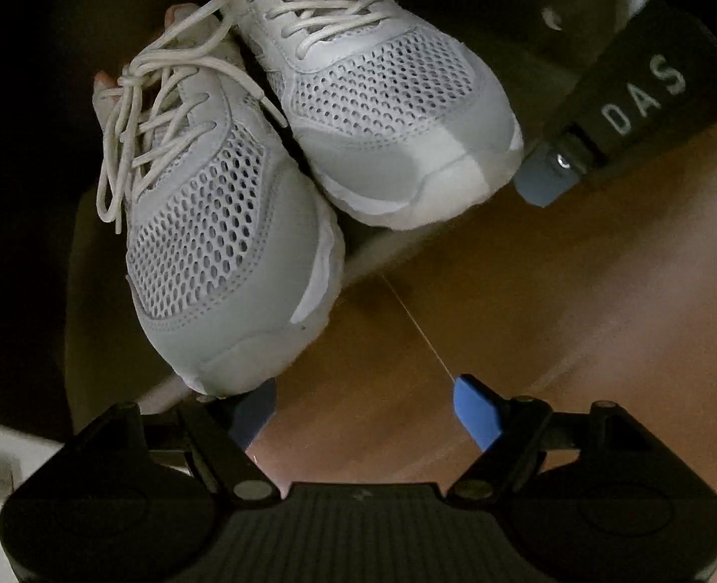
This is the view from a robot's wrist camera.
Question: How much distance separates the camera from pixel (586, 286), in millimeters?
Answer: Around 239 millimeters.

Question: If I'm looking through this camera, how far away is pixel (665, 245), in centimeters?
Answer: Around 22.2 centimeters.

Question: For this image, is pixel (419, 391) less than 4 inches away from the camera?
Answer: No.

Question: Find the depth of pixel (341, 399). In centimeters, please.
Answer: Around 27.3 centimeters.

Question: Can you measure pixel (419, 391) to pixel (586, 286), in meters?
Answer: Around 0.144 meters.

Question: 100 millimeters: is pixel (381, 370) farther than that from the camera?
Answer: Yes.

